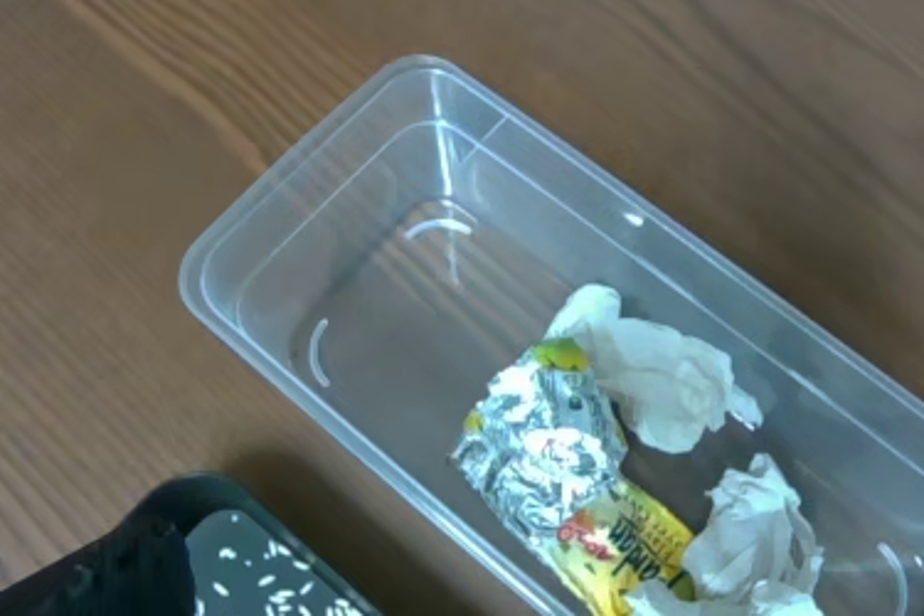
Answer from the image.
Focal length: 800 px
Consider two statements: the paper wad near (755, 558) is to the right of the crinkled foil wrapper, and the paper wad is to the left of the crinkled foil wrapper. Which statement fails, the second claim or the first claim?
the second claim

Sorting by position in the frame with the highest in the image listed first, which of the crinkled foil wrapper or the paper wad comes first?
the crinkled foil wrapper

Which side of the paper wad, right or left in the camera view, faces away from the crinkled foil wrapper?
right

When handing tools across in bottom-to-top image order, which of the paper wad or the crinkled foil wrapper passes over last?
the crinkled foil wrapper

